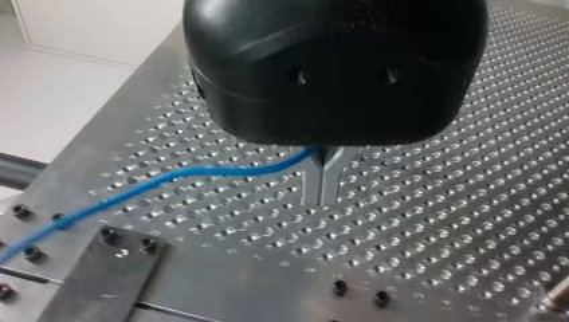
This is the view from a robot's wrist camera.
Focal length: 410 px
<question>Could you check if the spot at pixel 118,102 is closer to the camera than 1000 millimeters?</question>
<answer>yes</answer>
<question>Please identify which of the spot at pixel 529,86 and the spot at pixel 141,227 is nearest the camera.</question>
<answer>the spot at pixel 141,227</answer>
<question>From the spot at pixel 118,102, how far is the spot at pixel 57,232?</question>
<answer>161 millimeters</answer>
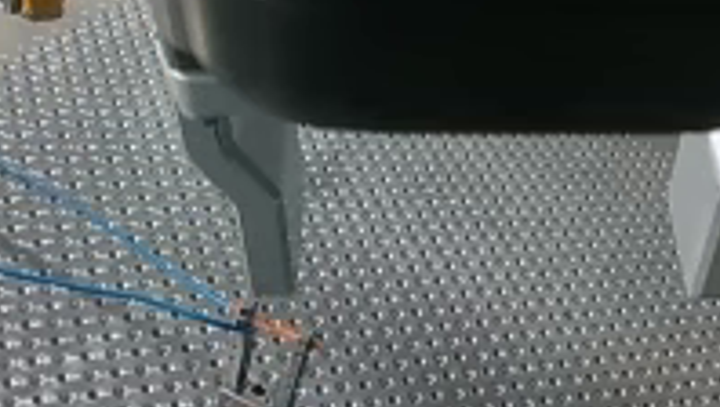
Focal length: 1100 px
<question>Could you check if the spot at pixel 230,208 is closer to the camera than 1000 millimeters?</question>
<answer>yes</answer>
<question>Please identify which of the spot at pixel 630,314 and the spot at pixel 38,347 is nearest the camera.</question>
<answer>the spot at pixel 38,347</answer>
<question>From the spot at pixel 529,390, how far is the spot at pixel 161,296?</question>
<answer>237 millimeters</answer>
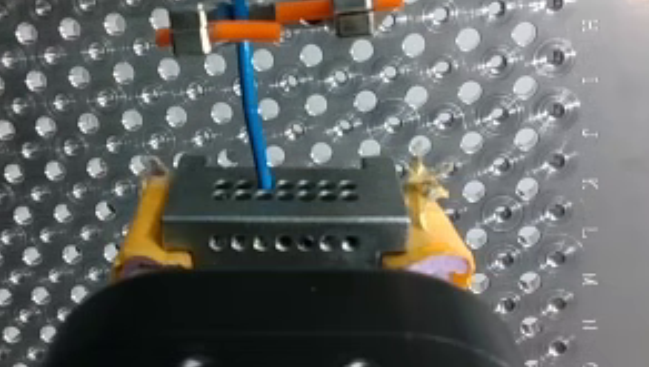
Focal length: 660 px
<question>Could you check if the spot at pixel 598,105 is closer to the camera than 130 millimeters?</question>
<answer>no</answer>
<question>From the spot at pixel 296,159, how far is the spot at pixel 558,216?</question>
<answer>108 millimeters</answer>
